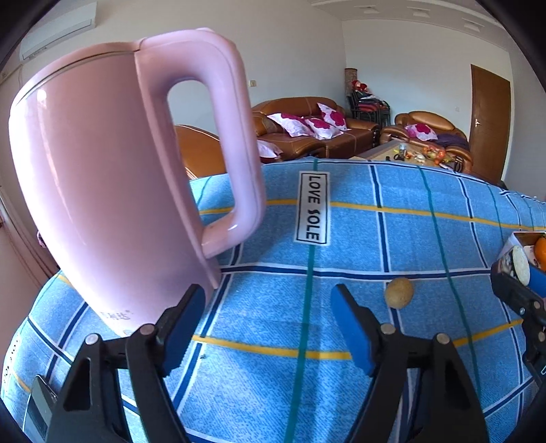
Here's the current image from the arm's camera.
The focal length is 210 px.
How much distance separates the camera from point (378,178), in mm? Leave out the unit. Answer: 229
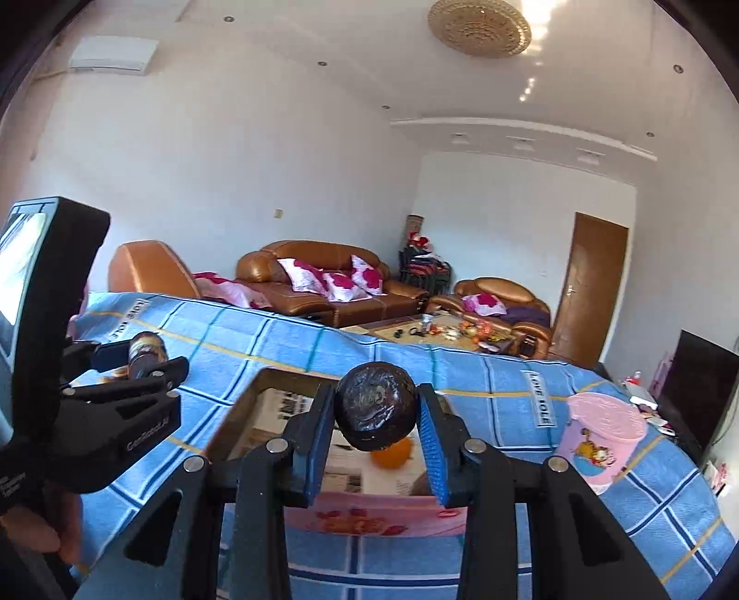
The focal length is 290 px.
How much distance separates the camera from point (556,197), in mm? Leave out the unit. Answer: 3236
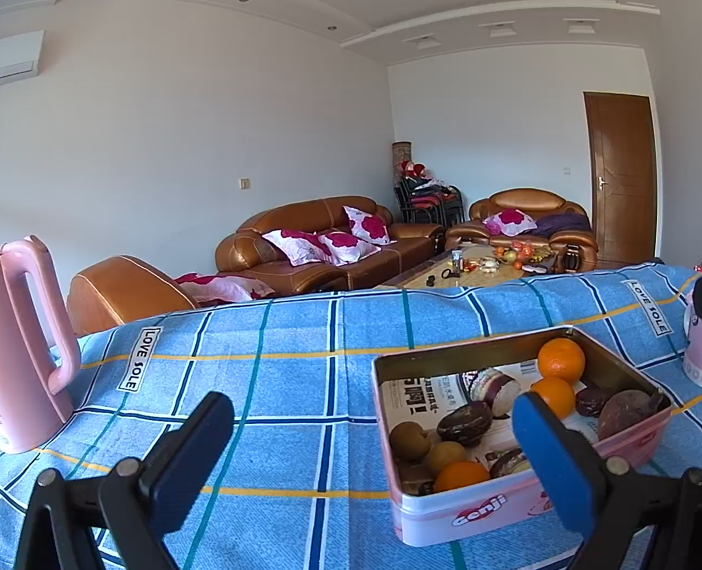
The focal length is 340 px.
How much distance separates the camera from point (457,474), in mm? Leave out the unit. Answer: 160
